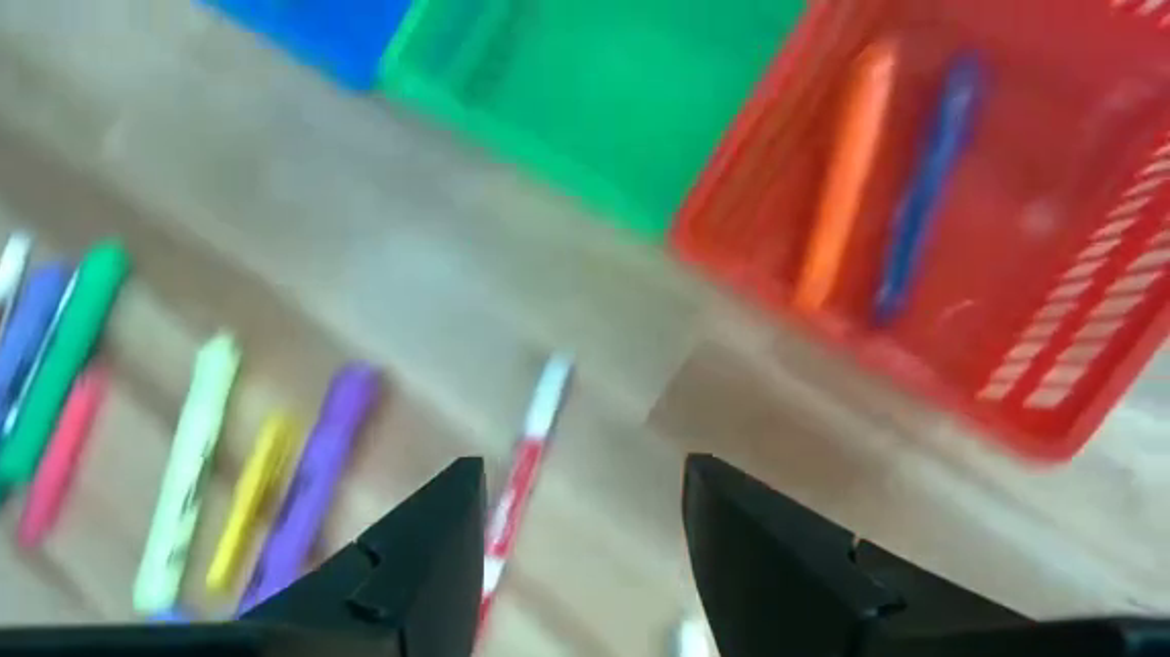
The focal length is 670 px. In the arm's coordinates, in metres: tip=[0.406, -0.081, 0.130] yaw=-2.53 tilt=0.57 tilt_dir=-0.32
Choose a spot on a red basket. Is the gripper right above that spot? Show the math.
Red basket: at (1028, 333)
Going straight down, the gripper lands at: (695, 455)
Error right in the picture ≈ 0.101 m
Error up in the picture ≈ 0.039 m
Picture right, in the arm's axes = (cos(yaw), sin(yaw)) = (cos(-2.53), sin(-2.53)) = (-0.819, -0.574)
Picture up, in the arm's axes = (-sin(yaw), cos(yaw)) = (0.574, -0.819)
Move = error right × picture right + error up × picture up = 0.101 × (-0.819, -0.574) + 0.039 × (0.574, -0.819) = (-0.060, -0.090) m
New position = tip + move = (0.406, -0.081) + (-0.060, -0.090) = (0.346, -0.171) m
Distance to move = √((-0.060)² + (-0.090)²) = 0.108 m
Lined up (within 0.02 m)? 0.108 ≥ 0.02, so no
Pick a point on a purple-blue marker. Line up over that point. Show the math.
Purple-blue marker: at (356, 386)
Going straight down, the gripper lands at: (695, 455)
Error right in the picture ≈ -0.129 m
Error up in the picture ≈ 0.026 m
Picture right, in the arm's axes = (cos(yaw), sin(yaw)) = (cos(-2.53), sin(-2.53)) = (-0.819, -0.574)
Picture up, in the arm's axes = (-sin(yaw), cos(yaw)) = (0.574, -0.819)
Move = error right × picture right + error up × picture up = -0.129 × (-0.819, -0.574) + 0.026 × (0.574, -0.819) = (0.121, 0.053) m
New position = tip + move = (0.406, -0.081) + (0.121, 0.053) = (0.527, -0.028) m
Distance to move = √(0.121² + 0.053²) = 0.132 m
Lined up before the move (within 0.02 m)? 0.132 ≥ 0.02, so no
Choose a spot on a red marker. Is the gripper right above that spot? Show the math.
Red marker: at (52, 486)
Going straight down, the gripper lands at: (695, 455)
Error right in the picture ≈ -0.299 m
Error up in the picture ≈ -0.020 m
Picture right, in the arm's axes = (cos(yaw), sin(yaw)) = (cos(-2.53), sin(-2.53)) = (-0.819, -0.574)
Picture up, in the arm's axes = (-sin(yaw), cos(yaw)) = (0.574, -0.819)
Move = error right × picture right + error up × picture up = -0.299 × (-0.819, -0.574) + (-0.020) × (0.574, -0.819) = (0.233, 0.188) m
New position = tip + move = (0.406, -0.081) + (0.233, 0.188) = (0.639, 0.107) m
Distance to move = √(0.233² + 0.188²) = 0.299 m
Lined up (within 0.02 m)? 0.299 ≥ 0.02, so no
